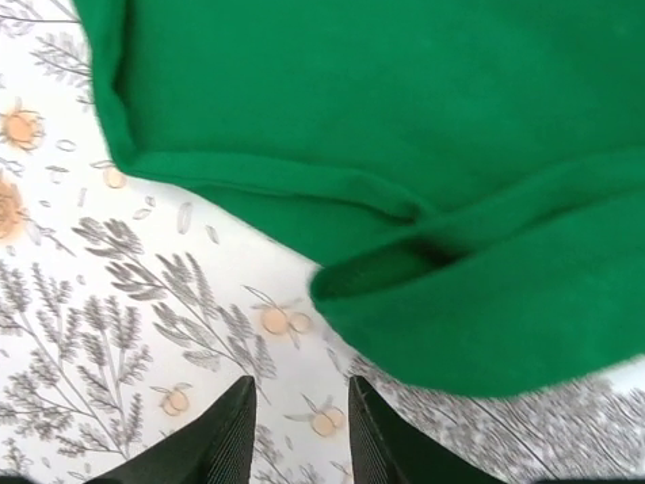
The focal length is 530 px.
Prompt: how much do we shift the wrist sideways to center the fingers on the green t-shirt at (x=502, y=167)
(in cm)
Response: Right by 6.8 cm.

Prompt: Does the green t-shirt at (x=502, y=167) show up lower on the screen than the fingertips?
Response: No.

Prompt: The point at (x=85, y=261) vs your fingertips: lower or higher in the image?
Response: Higher.

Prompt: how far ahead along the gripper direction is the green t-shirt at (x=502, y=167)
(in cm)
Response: Approx. 7.4 cm.

